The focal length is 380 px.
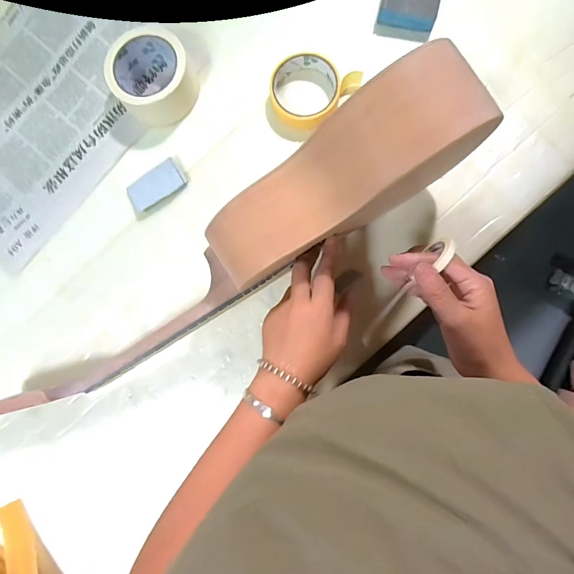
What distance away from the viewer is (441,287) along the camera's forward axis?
0.967ft

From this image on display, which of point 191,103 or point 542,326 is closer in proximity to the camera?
point 191,103

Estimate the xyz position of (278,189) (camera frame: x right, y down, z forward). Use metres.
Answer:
(-0.007, -0.079, 0.308)

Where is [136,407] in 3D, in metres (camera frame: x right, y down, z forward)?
(-0.186, 0.149, 0.468)

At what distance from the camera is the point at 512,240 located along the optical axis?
45.92 inches

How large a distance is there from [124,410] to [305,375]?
0.869ft

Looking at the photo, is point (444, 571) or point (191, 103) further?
point (191, 103)

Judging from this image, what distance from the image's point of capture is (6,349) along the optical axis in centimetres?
48.5

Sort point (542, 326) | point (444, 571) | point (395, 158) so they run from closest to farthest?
1. point (444, 571)
2. point (395, 158)
3. point (542, 326)

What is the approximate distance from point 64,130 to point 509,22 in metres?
0.60

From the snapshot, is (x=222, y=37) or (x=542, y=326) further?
(x=542, y=326)

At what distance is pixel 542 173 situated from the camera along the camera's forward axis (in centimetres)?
45.6

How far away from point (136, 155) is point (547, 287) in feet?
3.83

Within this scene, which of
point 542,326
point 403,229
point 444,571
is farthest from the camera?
point 542,326

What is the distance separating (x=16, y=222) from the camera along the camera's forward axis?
49.1 cm

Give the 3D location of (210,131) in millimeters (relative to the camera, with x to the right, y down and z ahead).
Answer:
(-98, -200, 488)

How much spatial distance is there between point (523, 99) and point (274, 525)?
53.9 centimetres

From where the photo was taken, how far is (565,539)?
13.8 cm

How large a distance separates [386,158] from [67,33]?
1.646 ft

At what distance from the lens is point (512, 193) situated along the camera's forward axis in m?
0.46

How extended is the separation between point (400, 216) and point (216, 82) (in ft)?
0.96

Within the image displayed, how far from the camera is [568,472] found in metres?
0.16

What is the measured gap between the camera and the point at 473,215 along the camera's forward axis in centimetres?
45.8
